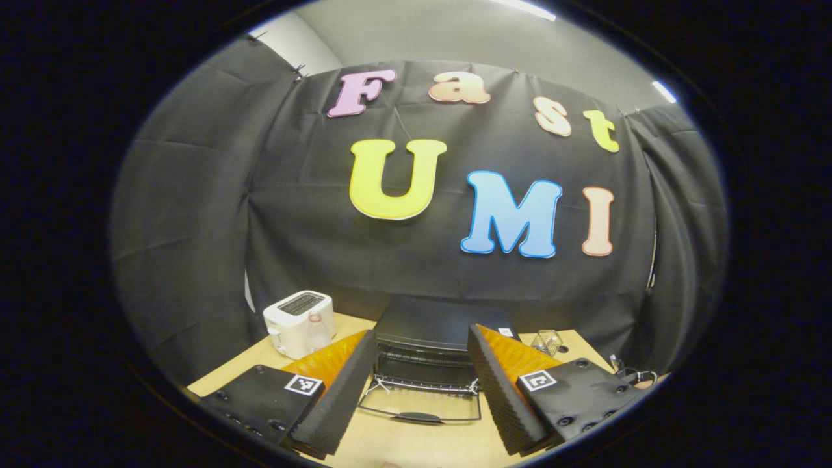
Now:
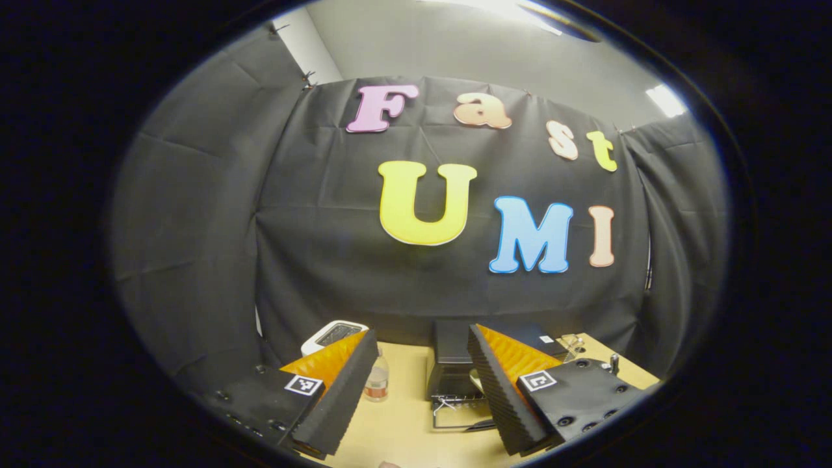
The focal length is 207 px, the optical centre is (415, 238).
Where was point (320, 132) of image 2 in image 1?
[305, 119]
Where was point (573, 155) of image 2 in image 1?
[565, 131]
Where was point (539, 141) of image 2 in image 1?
[523, 116]
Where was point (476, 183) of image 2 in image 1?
[447, 158]
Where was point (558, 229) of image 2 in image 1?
[543, 209]
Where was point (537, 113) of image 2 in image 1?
[523, 89]
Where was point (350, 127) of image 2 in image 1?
[330, 113]
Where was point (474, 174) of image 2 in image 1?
[444, 148]
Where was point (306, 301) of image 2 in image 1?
[289, 274]
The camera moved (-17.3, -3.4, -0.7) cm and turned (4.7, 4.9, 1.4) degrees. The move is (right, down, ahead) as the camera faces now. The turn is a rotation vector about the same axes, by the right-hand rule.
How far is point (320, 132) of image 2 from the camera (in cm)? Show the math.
Match in image 1: (305, 119)
Lens distortion: too large to triangulate
Depth ≈ 69.9 cm
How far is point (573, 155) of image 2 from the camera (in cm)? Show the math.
Match in image 1: (565, 131)
Lens distortion: too large to triangulate
Depth ≈ 68.7 cm
